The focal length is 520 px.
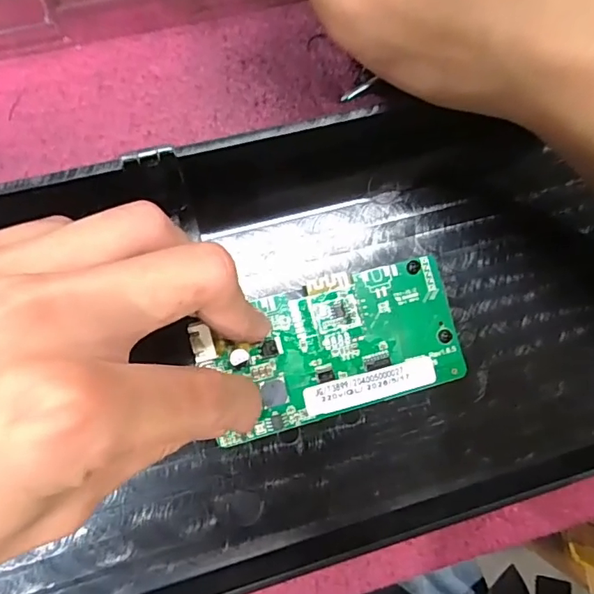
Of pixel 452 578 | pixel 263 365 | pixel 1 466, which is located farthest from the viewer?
pixel 452 578

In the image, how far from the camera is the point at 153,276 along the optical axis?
0.405 feet

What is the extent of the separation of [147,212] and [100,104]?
7.9cm

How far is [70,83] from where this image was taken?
0.639 ft

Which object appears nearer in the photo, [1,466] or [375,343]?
[1,466]

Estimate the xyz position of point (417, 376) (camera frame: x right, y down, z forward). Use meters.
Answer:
(0.044, 0.029, 0.191)

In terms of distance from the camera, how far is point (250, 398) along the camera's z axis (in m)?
0.162

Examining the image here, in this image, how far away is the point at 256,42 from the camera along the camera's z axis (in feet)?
0.676

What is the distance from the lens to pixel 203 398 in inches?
5.27

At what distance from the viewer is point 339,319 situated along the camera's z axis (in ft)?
0.620

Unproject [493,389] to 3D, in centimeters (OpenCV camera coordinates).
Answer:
(7.6, 3.5, 19.8)

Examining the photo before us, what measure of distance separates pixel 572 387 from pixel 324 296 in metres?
0.108

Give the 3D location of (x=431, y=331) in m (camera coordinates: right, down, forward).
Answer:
(0.050, 0.013, 0.194)

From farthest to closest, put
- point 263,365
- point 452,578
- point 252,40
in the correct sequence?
point 452,578, point 252,40, point 263,365

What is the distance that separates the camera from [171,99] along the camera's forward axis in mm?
199

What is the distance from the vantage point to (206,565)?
179 millimetres

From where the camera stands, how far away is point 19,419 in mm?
95

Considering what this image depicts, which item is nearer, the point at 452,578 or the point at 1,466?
the point at 1,466

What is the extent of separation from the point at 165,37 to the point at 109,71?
2.6cm

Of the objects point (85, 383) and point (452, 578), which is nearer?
point (85, 383)

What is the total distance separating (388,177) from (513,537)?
0.481 ft

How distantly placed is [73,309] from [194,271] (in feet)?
0.099

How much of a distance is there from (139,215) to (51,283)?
0.122 ft
